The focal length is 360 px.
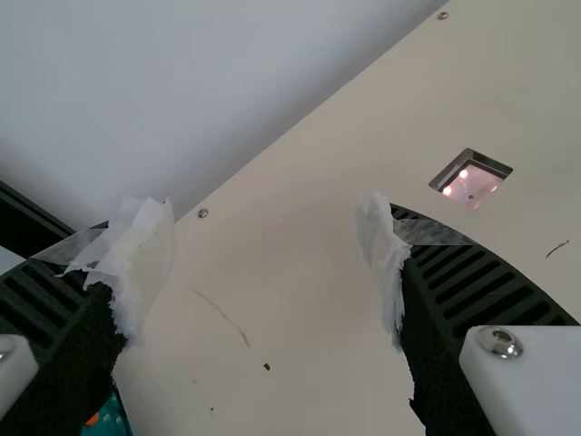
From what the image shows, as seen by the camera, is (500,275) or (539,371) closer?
(539,371)

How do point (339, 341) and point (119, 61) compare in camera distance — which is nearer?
point (339, 341)

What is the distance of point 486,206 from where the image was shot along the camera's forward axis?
0.323m

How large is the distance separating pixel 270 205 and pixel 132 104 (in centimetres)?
18.7

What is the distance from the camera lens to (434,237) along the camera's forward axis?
3.94 inches

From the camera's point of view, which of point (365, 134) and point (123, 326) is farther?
point (365, 134)

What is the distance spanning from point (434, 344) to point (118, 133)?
405mm

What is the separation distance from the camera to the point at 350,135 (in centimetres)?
42.4

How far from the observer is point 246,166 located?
1.473 feet

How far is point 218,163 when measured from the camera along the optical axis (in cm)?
48.7

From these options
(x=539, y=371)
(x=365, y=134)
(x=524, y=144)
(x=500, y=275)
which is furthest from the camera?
(x=365, y=134)

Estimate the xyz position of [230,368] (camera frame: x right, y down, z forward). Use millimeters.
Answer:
(-54, 138, 312)

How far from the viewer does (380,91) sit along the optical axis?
451 millimetres

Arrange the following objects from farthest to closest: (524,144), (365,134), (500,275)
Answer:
(365,134)
(524,144)
(500,275)

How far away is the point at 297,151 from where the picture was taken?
0.436 metres

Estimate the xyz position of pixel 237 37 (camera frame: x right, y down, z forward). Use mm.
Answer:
(-63, -207, 417)

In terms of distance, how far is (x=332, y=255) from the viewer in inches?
13.49

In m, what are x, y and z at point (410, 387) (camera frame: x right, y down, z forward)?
(0.090, 0.130, 0.262)

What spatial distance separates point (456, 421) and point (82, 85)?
407 mm

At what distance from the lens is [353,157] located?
403 millimetres

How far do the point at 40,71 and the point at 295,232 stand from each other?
0.938 feet

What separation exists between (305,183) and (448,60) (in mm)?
248
